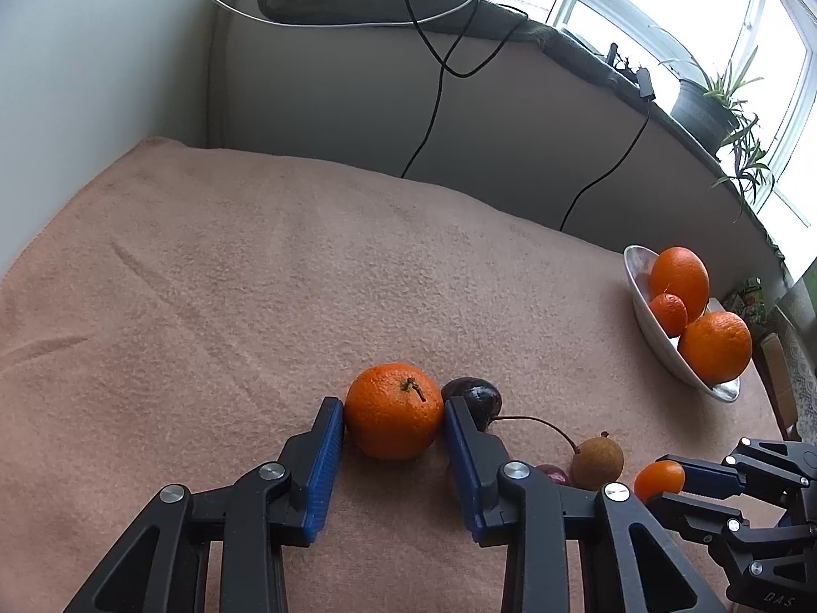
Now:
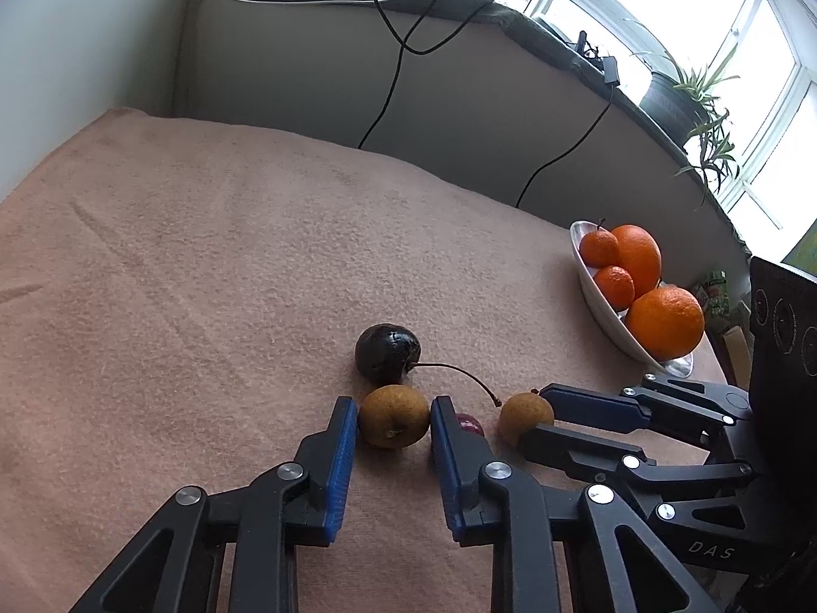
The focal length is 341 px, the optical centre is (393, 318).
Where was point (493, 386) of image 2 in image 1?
[566, 429]
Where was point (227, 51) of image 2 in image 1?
[261, 77]
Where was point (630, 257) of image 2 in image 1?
[680, 281]
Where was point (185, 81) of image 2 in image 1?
[219, 108]
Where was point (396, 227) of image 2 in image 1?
[461, 267]
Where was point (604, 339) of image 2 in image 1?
[659, 367]
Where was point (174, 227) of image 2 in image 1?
[230, 274]
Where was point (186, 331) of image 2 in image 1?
[258, 393]
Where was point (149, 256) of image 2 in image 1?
[206, 307]
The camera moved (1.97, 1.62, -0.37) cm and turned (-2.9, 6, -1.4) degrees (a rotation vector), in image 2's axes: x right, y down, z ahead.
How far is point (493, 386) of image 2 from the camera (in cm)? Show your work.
Same point in image 1: (566, 429)
Lens distortion: too large to triangulate
Depth ≈ 16.8 cm
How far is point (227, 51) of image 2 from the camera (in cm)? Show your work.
Same point in image 1: (261, 77)
Lens distortion: too large to triangulate
Depth ≈ 27.3 cm
